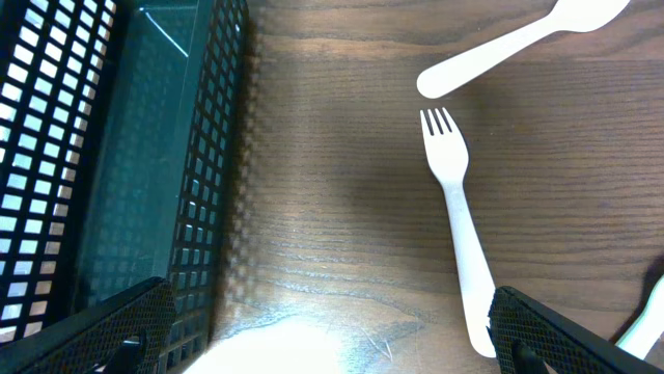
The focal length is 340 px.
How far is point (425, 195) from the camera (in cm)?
22.1
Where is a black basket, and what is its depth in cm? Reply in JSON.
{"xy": [120, 69], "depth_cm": 26.3}
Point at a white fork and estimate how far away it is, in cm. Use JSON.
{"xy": [443, 139], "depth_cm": 22.1}
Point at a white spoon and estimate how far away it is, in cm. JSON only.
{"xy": [579, 16], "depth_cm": 23.4}
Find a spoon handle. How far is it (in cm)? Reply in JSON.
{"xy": [460, 69], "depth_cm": 23.7}
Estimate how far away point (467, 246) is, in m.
0.210
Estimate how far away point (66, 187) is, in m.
0.224
